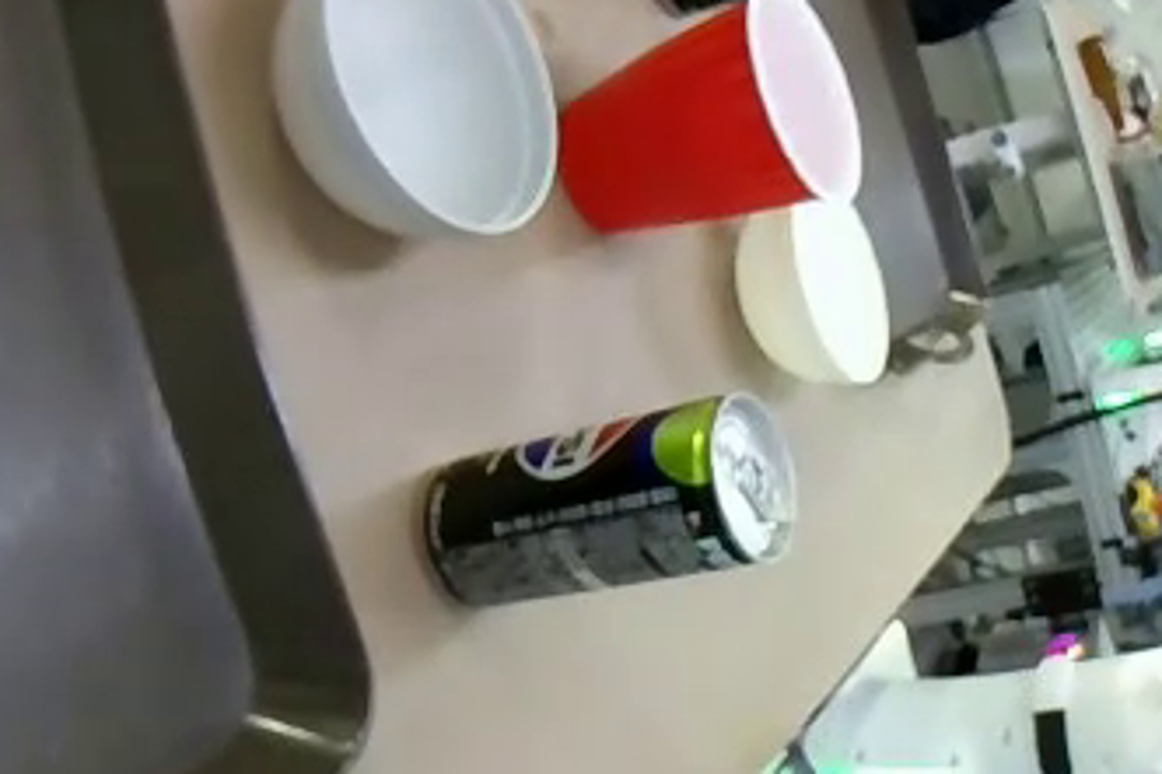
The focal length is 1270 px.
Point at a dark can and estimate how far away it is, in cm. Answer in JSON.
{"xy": [673, 492], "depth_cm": 37.6}
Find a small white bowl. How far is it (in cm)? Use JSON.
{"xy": [407, 61], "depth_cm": 43.2}
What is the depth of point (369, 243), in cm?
44.0
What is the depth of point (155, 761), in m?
0.320
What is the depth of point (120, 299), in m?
0.333
